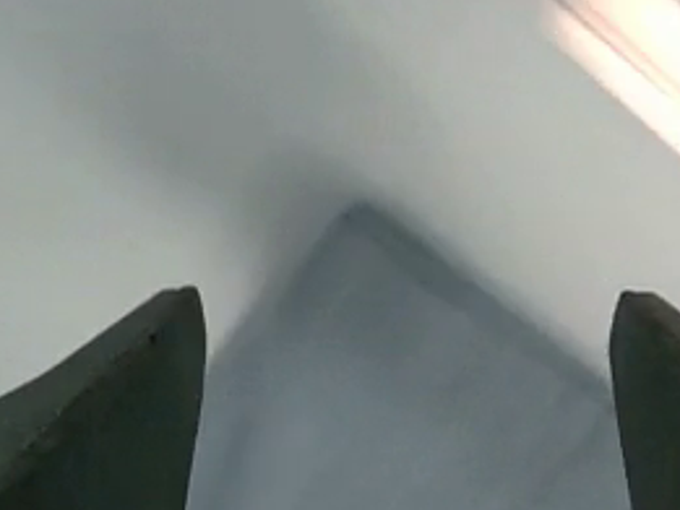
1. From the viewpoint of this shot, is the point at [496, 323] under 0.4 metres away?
yes
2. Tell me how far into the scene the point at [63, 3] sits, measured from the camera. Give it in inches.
10.9 inches
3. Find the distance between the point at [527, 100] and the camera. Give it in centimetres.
26.5 centimetres
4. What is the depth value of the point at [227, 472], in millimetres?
277 millimetres
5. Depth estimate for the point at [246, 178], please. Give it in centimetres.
27.6 centimetres
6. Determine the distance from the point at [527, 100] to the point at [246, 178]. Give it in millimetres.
78 millimetres
